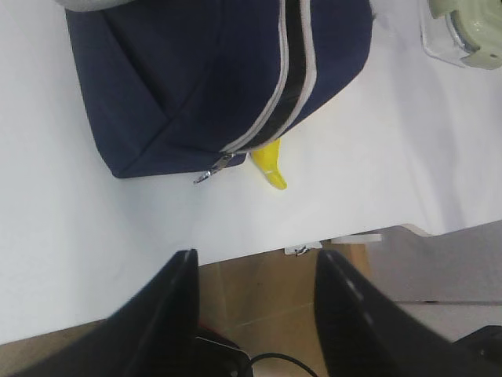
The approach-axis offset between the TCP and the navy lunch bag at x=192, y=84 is 12.7 centimeters.
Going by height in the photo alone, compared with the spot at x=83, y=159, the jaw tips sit lower.
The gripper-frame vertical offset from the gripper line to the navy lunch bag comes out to 4.1 centimeters up.
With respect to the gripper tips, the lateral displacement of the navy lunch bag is 3.7 centimeters to the left.
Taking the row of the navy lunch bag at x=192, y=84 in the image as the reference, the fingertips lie below it.
